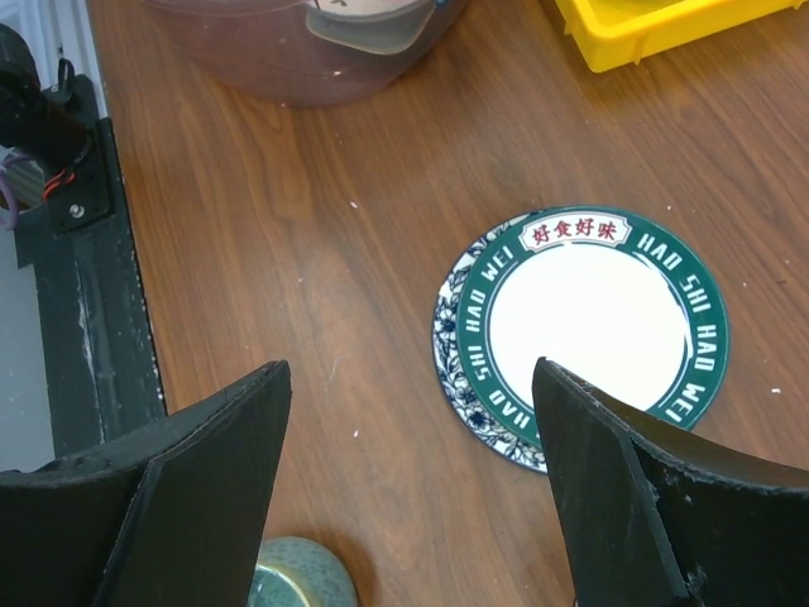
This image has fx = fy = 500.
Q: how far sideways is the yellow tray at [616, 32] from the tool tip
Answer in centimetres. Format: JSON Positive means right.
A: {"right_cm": 16.9}
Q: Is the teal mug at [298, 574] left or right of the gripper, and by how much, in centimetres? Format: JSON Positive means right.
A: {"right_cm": -7.3}
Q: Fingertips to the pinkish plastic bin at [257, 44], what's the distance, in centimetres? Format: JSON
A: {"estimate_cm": 42.0}
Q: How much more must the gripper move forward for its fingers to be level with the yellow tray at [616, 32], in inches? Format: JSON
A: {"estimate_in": 14.1}
